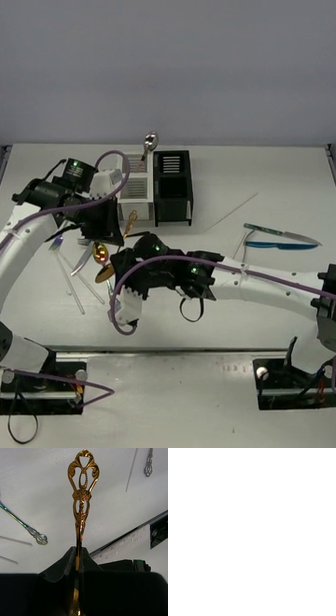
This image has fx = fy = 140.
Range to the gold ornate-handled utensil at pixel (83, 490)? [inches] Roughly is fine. 5 inches.
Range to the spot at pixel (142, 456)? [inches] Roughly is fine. 15 inches.
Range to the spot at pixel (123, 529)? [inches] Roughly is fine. 18 inches.
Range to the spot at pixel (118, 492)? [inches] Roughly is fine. 15 inches.
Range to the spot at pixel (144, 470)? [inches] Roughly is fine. 15 inches.
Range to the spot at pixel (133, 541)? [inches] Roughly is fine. 19 inches.
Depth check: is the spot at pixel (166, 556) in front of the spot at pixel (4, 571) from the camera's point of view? No.
